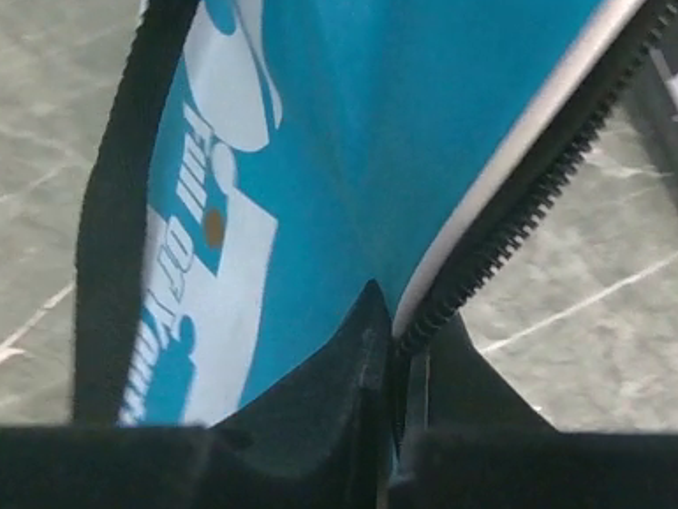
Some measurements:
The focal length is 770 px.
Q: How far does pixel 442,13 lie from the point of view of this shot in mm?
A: 101 millimetres
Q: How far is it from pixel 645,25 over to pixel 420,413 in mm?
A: 49 millimetres
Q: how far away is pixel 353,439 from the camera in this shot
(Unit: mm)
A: 76 millimetres
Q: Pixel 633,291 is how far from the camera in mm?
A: 372 millimetres
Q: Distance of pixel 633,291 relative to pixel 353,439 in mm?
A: 330 millimetres
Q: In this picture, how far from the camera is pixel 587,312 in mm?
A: 369 millimetres
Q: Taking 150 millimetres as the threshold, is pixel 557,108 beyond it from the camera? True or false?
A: false
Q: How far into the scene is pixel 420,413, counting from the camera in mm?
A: 84 millimetres
